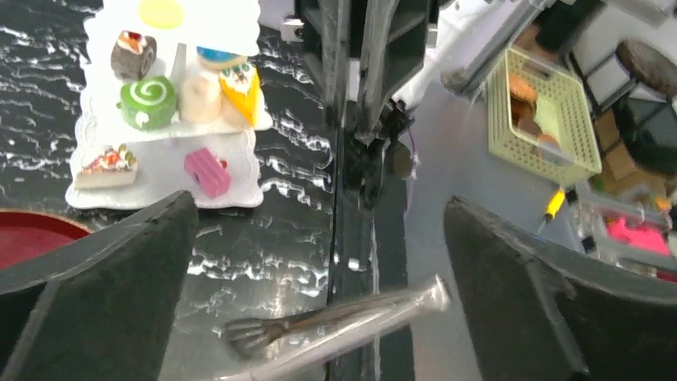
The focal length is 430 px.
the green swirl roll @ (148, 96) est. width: 0.059 metres.
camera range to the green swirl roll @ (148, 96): 0.471 metres.
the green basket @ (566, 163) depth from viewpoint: 0.847 metres.
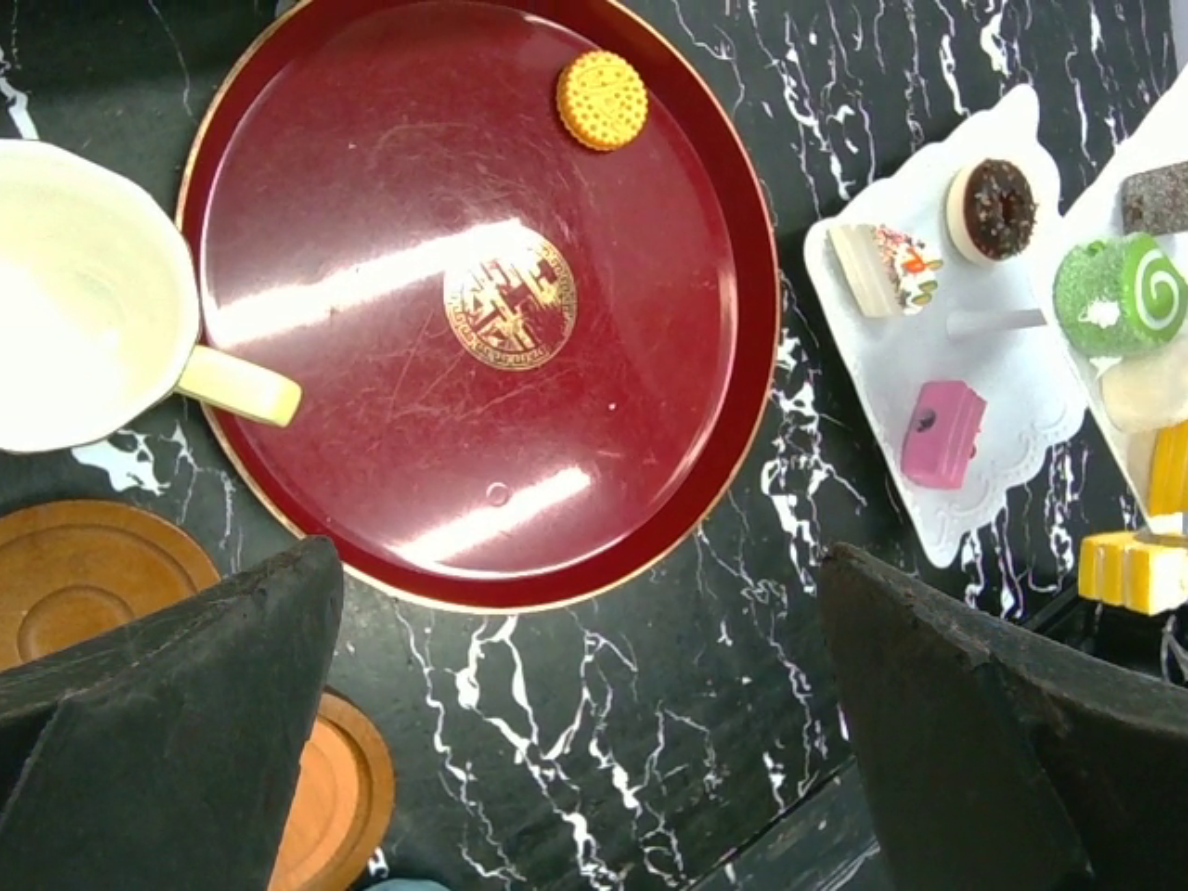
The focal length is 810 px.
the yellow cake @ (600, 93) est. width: 0.047 metres.
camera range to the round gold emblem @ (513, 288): 0.395 metres.
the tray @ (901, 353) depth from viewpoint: 0.527 metres.
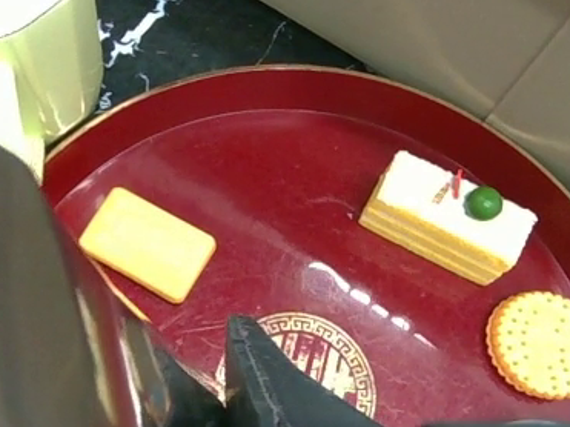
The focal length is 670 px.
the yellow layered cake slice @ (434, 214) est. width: 0.038 metres.
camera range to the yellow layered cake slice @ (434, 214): 0.281 metres.
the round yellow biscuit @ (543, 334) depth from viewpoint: 0.288 metres.
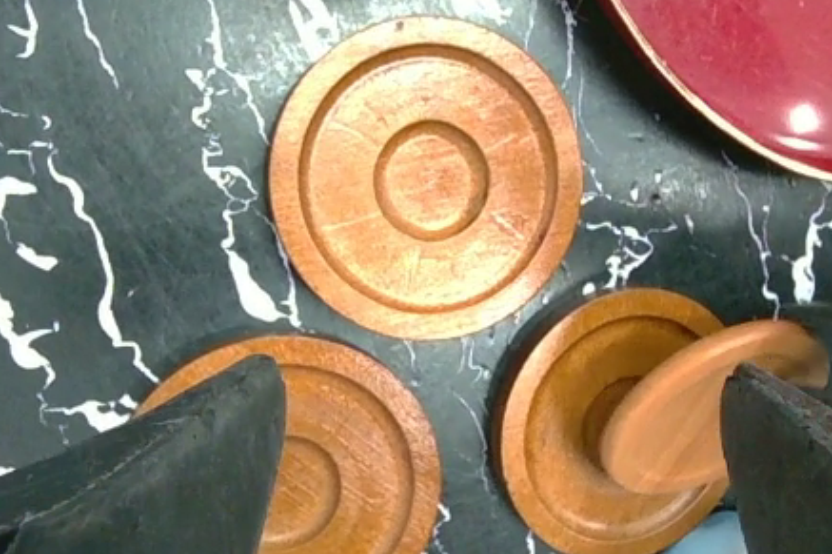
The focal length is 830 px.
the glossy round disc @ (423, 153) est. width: 0.106 metres.
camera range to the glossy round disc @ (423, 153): 0.282 metres.
